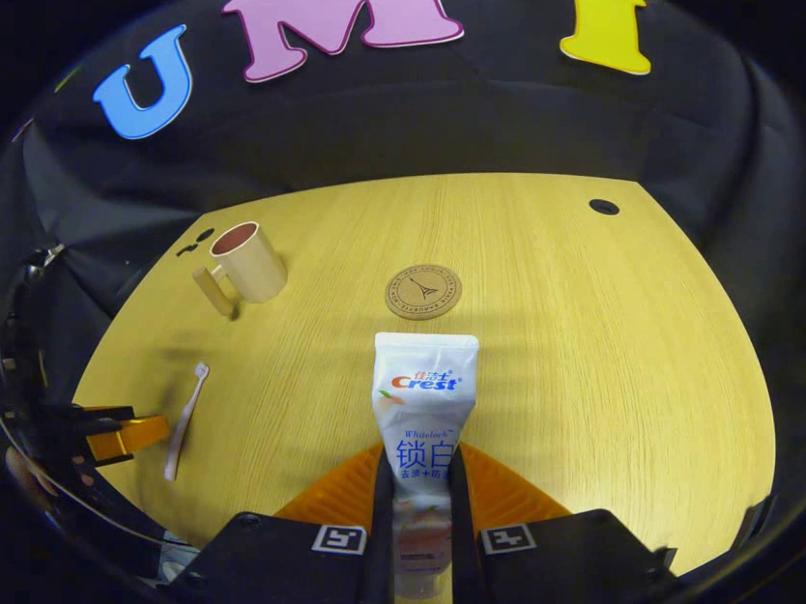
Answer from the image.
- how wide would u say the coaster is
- 90 millimeters
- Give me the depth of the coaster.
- 373 millimeters
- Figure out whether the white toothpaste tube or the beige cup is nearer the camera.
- the white toothpaste tube
